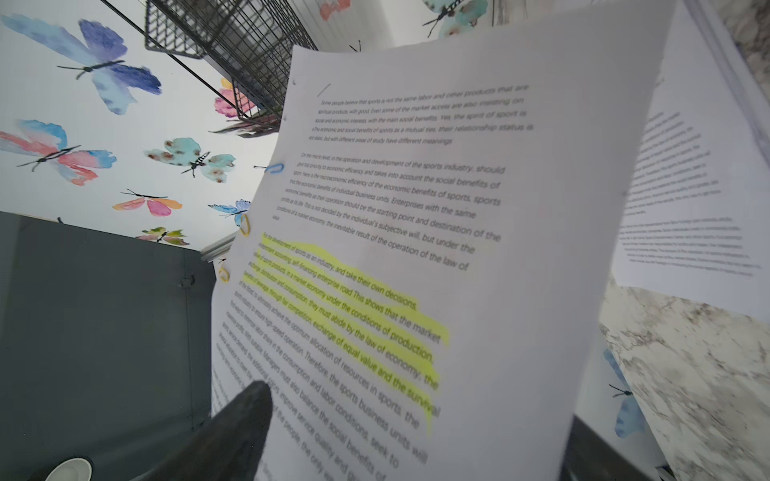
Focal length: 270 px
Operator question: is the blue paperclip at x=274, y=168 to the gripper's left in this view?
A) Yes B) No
A)
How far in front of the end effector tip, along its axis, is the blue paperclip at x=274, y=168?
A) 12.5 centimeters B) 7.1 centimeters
A)
